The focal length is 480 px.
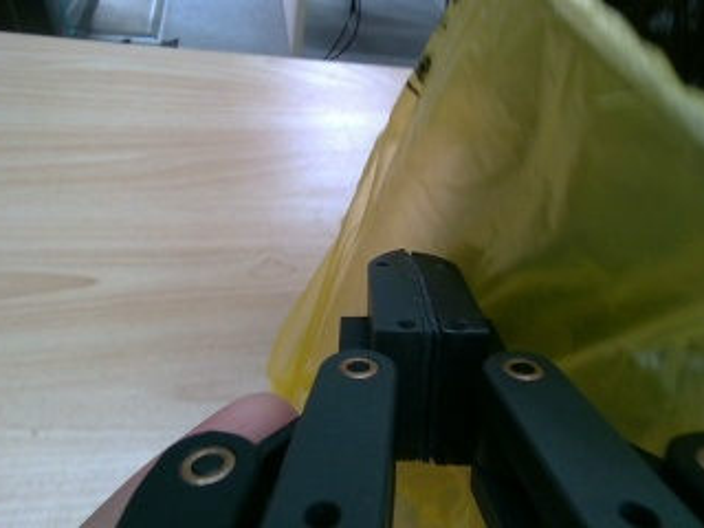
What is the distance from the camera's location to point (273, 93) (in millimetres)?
315

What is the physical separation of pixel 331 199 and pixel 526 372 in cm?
19.9

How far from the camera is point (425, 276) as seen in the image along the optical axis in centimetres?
10.4

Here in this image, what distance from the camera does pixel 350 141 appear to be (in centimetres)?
29.7

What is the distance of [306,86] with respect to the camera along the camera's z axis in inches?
12.89

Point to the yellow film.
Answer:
(606,221)

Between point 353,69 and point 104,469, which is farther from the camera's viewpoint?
point 353,69

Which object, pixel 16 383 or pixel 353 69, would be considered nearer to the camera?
pixel 16 383

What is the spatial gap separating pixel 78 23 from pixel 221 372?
1.444m

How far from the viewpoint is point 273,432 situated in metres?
0.070

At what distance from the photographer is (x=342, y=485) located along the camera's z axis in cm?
5.1

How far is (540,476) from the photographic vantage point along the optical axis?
0.054 m

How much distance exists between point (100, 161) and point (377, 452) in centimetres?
24.6

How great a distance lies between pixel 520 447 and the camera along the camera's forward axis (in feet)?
0.194

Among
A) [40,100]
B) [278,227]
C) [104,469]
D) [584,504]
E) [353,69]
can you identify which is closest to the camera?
[584,504]

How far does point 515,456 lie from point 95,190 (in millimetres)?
237

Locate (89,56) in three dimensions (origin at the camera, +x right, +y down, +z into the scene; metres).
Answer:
(-0.166, -0.132, 0.306)

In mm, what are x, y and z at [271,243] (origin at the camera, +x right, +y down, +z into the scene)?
(-39, -10, 234)
